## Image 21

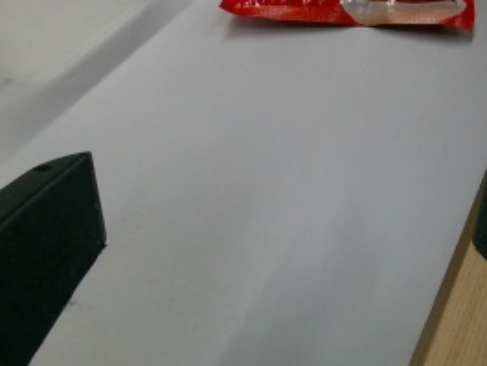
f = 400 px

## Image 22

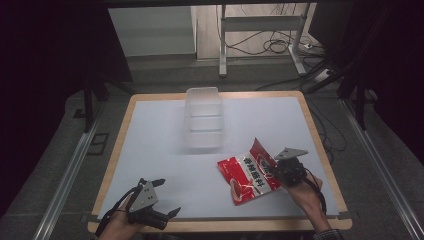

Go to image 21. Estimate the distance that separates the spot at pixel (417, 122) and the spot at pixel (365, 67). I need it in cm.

5.0

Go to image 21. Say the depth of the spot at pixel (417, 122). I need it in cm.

19.5

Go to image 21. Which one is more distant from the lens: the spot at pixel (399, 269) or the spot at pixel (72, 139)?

spot at pixel (72, 139)

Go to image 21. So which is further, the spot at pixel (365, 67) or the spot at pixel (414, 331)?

spot at pixel (365, 67)

